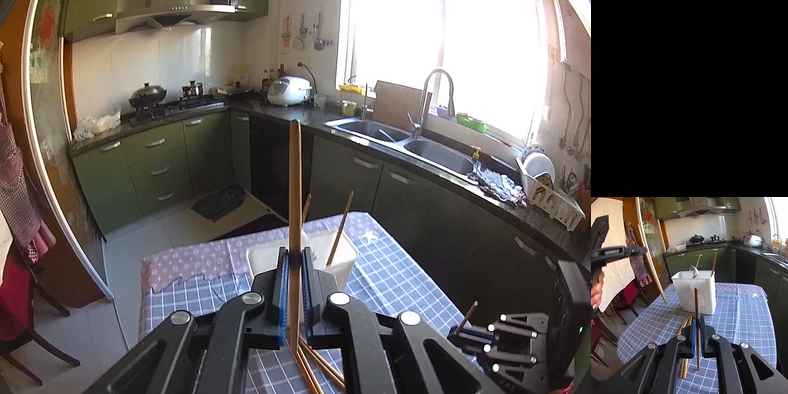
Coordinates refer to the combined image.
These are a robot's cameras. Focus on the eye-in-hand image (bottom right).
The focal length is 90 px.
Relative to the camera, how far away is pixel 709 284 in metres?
0.270

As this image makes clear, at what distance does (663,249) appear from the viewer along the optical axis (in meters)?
1.724

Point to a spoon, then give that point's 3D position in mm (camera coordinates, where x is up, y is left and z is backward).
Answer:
[694,271], at (83, -16, -314)

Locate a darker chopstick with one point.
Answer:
(697, 306)

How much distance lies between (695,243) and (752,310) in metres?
1.876

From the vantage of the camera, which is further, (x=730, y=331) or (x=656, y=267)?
(x=656, y=267)

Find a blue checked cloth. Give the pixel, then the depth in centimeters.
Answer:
(742,318), 29.7 centimeters

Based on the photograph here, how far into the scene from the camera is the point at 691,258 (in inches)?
66.99

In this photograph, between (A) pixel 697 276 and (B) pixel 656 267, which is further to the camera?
(B) pixel 656 267

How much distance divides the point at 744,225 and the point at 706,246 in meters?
1.057

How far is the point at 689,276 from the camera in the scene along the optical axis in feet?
1.139

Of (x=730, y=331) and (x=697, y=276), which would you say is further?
(x=697, y=276)

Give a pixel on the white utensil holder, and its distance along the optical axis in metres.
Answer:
(686, 288), 0.316 metres

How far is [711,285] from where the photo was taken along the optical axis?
27.7 centimetres

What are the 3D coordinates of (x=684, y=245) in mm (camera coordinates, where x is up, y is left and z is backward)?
(1058, 119, -1782)

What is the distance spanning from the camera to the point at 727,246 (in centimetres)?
150.6

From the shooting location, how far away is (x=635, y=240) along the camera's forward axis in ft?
3.278

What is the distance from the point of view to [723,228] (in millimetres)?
1721

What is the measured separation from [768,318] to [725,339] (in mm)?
327

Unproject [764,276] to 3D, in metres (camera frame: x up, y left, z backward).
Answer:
(0.206, -0.759, -0.714)

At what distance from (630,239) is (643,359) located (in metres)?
1.492
